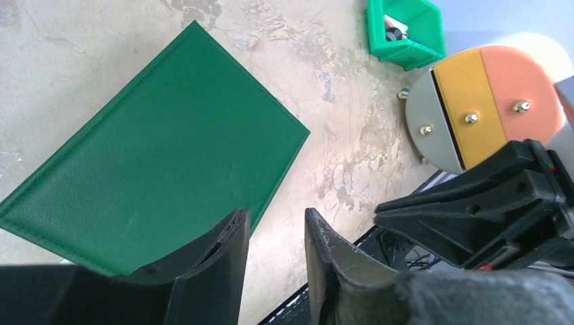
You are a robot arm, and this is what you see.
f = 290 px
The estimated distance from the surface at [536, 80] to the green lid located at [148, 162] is 54.5 centimeters.
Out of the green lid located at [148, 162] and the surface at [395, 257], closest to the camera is the green lid located at [148, 162].
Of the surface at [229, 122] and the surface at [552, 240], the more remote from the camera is the surface at [229, 122].
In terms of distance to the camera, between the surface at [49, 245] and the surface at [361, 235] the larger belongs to the surface at [361, 235].
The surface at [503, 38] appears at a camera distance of 55.8 centimeters.
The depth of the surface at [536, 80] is 43.8 centimeters.
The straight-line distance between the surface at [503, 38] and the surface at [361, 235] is 47.2 centimeters.
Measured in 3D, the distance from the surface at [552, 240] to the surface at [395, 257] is 37.8 centimeters.
